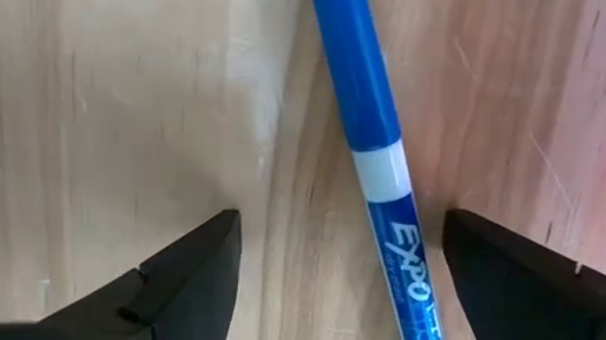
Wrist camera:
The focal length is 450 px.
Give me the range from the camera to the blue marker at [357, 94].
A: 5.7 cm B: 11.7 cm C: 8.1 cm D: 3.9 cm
C
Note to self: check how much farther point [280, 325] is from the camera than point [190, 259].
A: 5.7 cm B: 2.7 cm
B
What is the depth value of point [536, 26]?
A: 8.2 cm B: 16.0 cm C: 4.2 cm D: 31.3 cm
A
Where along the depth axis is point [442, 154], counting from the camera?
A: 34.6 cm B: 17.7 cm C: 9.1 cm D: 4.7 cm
C
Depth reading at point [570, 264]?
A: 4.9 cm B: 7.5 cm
B
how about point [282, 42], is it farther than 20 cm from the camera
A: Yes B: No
B
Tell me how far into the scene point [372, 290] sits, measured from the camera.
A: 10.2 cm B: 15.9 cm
A
